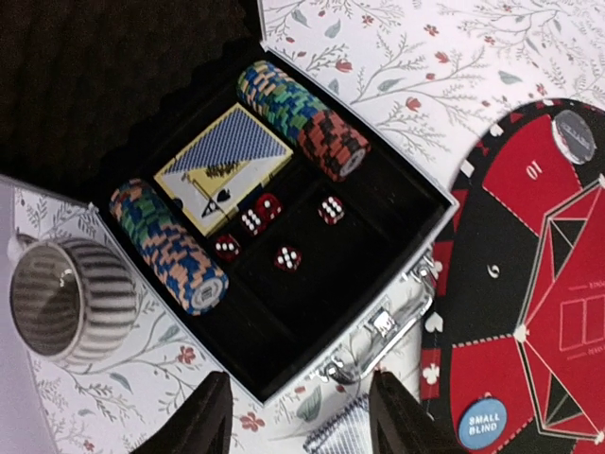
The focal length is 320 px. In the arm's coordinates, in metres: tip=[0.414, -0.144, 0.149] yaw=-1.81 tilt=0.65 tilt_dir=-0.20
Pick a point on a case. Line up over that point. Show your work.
Case: pixel (280, 328)
Spot straight below the gripper: (307, 335)
Gap right in the picture ≈ -0.019 m
Gap up in the picture ≈ 0.004 m
Picture right, in the arm's axes = (cos(yaw), sin(yaw)) = (cos(-1.81), sin(-1.81)) = (-0.237, -0.972)
Picture up, in the arm's axes = (-sin(yaw), cos(yaw)) = (0.972, -0.237)
Move = gap right * picture right + gap up * picture up = -0.019 * (-0.237, -0.972) + 0.004 * (0.972, -0.237) = (0.008, 0.018) m
Goal = tip + move = (0.414, -0.144) + (0.008, 0.018) = (0.422, -0.126) m
Distance to move = sqrt(0.008^2 + 0.018^2) = 0.01970 m
Lined up already (within 0.02 m)? 0.01970 < 0.02, so yes
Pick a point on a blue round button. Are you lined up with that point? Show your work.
Blue round button: pixel (482, 426)
Spot straight below the gripper: (307, 335)
Gap right in the picture ≈ 0.149 m
Gap up in the picture ≈ -0.096 m
Picture right, in the arm's axes = (cos(yaw), sin(yaw)) = (cos(-1.81), sin(-1.81)) = (-0.237, -0.972)
Picture up, in the arm's axes = (-sin(yaw), cos(yaw)) = (0.972, -0.237)
Move = gap right * picture right + gap up * picture up = 0.149 * (-0.237, -0.972) + (-0.096) * (0.972, -0.237) = (-0.129, -0.122) m
Goal = tip + move = (0.414, -0.144) + (-0.129, -0.122) = (0.285, -0.266) m
Distance to move = sqrt((-0.129)^2 + (-0.122)^2) = 0.178 m
Lined up (within 0.02 m)? 0.178 >= 0.02, so no
